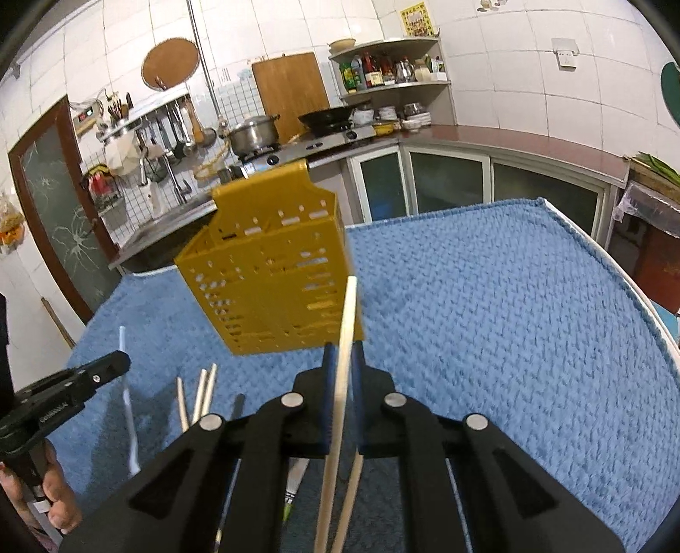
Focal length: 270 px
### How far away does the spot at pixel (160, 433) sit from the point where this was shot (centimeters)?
About 19.9 centimeters.

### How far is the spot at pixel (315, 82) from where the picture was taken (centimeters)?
About 140.0 centimeters.

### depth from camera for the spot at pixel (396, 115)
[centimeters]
About 160.1 centimeters.

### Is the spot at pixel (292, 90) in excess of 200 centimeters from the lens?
No.

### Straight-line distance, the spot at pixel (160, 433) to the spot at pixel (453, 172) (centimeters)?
About 129.1 centimeters.

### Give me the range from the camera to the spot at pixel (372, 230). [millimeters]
About 445 millimeters.

